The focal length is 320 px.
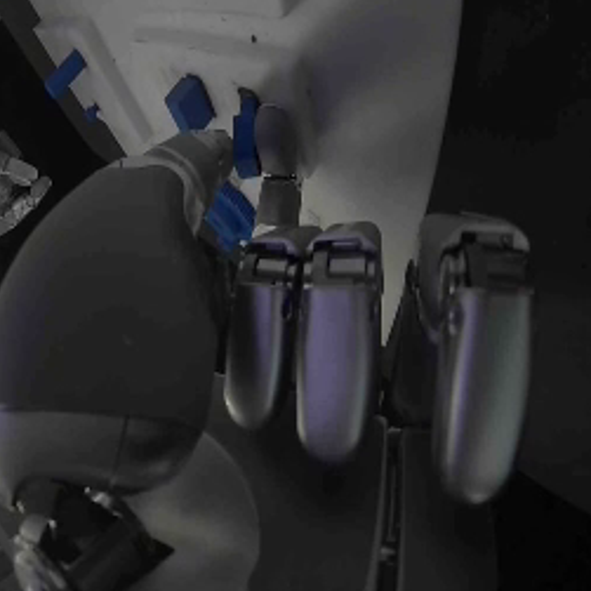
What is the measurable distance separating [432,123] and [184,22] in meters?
0.120

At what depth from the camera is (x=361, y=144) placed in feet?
0.435

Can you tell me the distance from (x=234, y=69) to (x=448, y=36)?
3.48 inches

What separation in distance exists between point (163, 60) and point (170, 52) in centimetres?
1.4

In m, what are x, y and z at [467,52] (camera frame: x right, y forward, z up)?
(0.055, 0.078, 0.052)

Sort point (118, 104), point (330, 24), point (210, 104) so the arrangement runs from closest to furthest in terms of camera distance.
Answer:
point (330, 24) < point (210, 104) < point (118, 104)

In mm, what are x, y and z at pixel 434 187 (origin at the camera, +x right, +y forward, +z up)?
(60, 128, 33)

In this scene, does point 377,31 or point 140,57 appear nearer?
point 377,31

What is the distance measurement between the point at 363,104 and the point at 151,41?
11.8 centimetres

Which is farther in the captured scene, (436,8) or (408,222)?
(408,222)

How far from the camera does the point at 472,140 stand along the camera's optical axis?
99 millimetres

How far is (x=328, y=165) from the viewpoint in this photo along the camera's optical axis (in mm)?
157

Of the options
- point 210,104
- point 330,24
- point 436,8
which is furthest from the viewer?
point 210,104

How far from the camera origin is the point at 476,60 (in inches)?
3.05

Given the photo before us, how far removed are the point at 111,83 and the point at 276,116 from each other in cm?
18.3

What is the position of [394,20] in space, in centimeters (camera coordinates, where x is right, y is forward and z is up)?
(3.4, 8.2, 6.5)

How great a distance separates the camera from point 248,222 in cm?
24.2

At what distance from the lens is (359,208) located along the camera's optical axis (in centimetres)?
16.6

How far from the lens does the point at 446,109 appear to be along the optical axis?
9.6 centimetres

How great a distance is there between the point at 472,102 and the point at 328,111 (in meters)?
0.061

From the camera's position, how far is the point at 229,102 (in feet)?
0.462

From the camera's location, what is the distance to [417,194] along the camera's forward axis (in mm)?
134
